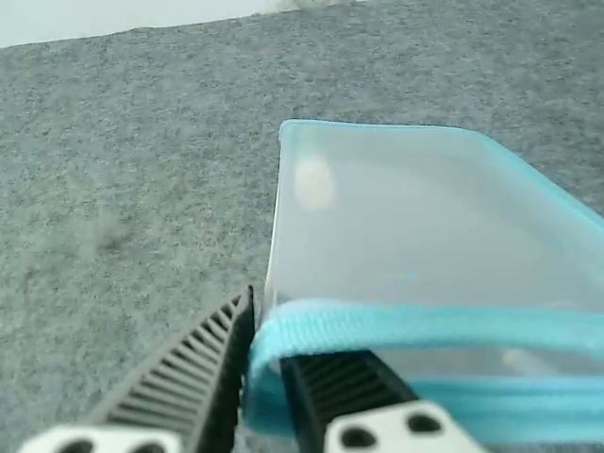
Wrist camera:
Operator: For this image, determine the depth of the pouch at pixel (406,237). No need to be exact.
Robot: 207 mm.
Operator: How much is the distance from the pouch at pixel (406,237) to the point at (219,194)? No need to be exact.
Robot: 107 mm.
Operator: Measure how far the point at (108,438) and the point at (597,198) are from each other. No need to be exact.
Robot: 242 mm.
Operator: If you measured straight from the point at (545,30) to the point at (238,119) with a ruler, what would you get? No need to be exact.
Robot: 217 mm.
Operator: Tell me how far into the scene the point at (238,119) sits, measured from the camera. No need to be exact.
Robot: 274 mm.
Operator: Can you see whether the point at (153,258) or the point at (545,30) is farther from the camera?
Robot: The point at (545,30).
